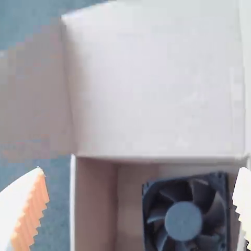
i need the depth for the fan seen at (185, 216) That's 265 millimeters.
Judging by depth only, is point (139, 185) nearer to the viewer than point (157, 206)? No.
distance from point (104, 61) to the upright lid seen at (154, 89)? Estimated: 50 millimeters.
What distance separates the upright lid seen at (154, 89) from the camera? Maybe 230 millimeters.
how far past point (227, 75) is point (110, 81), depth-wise 41 millimeters farther.
